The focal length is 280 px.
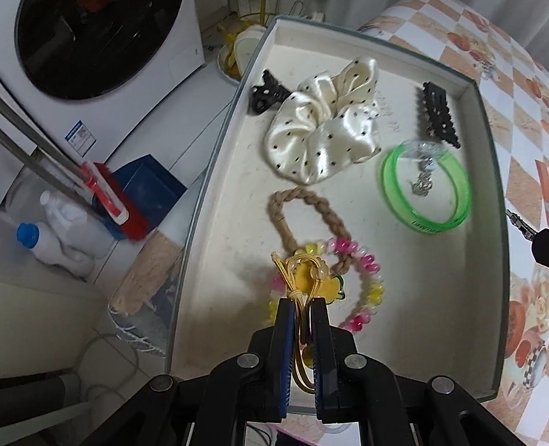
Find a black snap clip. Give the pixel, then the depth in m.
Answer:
(438, 113), 0.209 m

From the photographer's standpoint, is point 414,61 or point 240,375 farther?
point 414,61

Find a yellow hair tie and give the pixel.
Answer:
[304,273]

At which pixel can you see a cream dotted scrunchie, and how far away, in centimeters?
(323, 124), 16.6 centimeters

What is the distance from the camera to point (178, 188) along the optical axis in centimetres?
80.2

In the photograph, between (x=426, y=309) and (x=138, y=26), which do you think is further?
(x=138, y=26)

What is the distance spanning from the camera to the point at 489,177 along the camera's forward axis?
0.590 feet

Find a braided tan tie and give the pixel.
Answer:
(304,217)

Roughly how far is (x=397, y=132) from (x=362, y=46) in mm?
97

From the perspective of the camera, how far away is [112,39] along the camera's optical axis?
0.510 metres

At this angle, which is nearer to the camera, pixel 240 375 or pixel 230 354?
pixel 240 375

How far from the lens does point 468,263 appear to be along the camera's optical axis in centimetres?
17.9

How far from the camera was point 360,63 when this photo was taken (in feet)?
0.532

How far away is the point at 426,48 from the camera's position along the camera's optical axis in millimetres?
266

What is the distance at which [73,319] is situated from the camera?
569mm

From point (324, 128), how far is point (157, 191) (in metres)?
0.738

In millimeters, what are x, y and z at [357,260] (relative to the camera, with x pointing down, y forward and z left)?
(24, 172, -53)

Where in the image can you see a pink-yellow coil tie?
[366, 282]

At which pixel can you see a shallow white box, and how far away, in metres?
[488,178], 0.182 metres

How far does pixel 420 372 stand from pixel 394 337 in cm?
3.6

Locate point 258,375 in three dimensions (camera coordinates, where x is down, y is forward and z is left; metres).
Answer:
(0.045, 0.075, 0.006)

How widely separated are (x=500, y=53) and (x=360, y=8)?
554 mm

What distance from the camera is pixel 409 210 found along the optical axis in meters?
0.178
